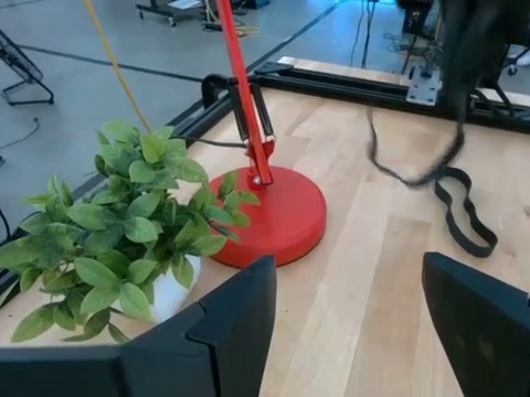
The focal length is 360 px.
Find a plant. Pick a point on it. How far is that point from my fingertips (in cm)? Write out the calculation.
Where the fingertips would meet: at (347, 264), depth ~ 11.0 cm
Plant: at (104, 243), depth ~ 21.4 cm
Forward = object depth - fingertip depth = 21.4 - 11.0 = 10.4 cm
Right of the fingertips ~ -13.6 cm
Down from the fingertips ~ 0.6 cm
Total distance = sqrt(forward**2 + right**2 + down**2) = sqrt(10.4**2 + (-13.6)**2 + 0.6**2) = 17.1 cm
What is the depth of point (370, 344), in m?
0.297
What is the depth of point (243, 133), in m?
0.358
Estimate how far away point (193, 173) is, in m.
0.224
